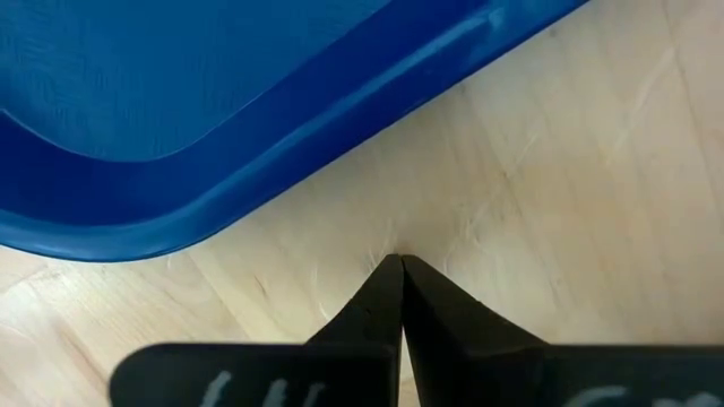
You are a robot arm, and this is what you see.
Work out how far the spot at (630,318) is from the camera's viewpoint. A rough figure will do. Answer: 94 mm.
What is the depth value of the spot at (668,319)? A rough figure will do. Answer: 93 mm.
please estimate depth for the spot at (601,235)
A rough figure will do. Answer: 90 mm.
